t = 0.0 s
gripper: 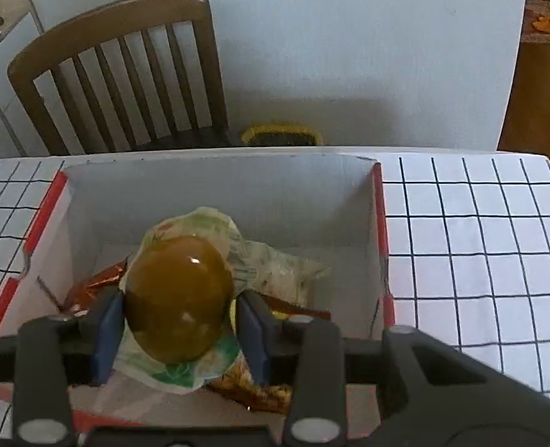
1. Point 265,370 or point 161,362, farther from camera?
point 161,362
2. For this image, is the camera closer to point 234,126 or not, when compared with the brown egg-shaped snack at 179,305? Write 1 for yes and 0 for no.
0
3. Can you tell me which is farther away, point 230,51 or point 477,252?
point 230,51
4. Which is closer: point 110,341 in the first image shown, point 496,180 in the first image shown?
point 110,341 in the first image shown
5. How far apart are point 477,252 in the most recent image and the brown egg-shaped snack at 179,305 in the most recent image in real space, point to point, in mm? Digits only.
370
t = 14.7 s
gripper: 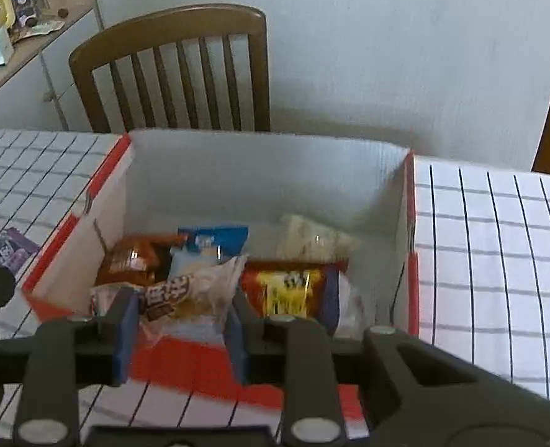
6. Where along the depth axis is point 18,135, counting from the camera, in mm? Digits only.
652
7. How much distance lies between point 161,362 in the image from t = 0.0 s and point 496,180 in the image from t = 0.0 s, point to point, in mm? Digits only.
455
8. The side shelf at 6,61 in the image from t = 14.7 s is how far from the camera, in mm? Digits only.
821
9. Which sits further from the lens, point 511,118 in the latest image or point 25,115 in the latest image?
point 511,118 in the latest image
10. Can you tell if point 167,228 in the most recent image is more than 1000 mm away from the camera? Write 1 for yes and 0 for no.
0
